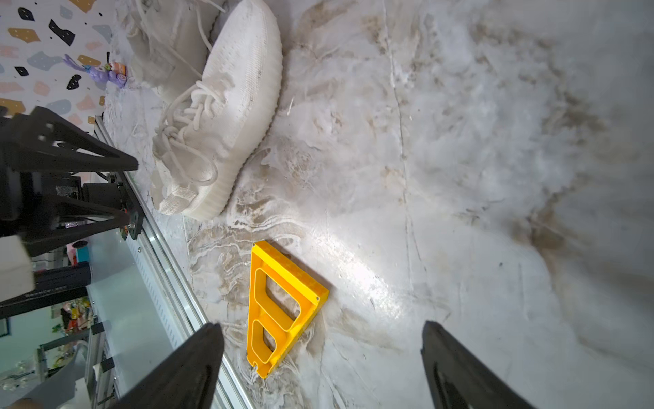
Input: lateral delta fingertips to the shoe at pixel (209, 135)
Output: Looks like 11.7 centimetres to the left.
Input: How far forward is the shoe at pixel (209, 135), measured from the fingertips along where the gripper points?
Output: Still 17.5 centimetres.
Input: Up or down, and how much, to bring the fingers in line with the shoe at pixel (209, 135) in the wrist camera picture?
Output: Estimate: 4.1 centimetres up.
